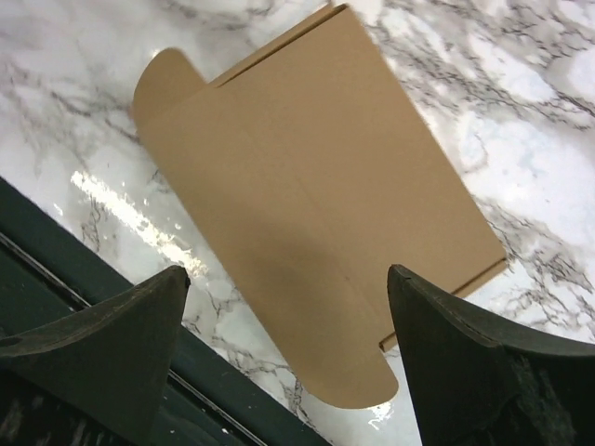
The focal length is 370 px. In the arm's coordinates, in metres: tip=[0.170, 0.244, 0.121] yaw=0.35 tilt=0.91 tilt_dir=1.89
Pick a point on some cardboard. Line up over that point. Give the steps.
Cardboard: pixel (300, 160)
Where the gripper would land: (285, 263)
Offset right in the image ≈ 0.009 m
Offset up in the image ≈ 0.057 m
Image right, in the arm's axes = (cos(yaw), sin(yaw)) = (cos(0.35), sin(0.35)) = (0.939, 0.343)
Image up, in the arm's axes = (-sin(yaw), cos(yaw)) = (-0.343, 0.939)
Move = offset right * image right + offset up * image up = 0.009 * (0.939, 0.343) + 0.057 * (-0.343, 0.939) = (-0.011, 0.057) m
New position = tip + move = (0.170, 0.244) + (-0.011, 0.057) = (0.159, 0.301) m
Distance to move = sqrt((-0.011)^2 + 0.057^2) = 0.058 m
Lined up already (within 0.02 m)? 0.058 >= 0.02, so no
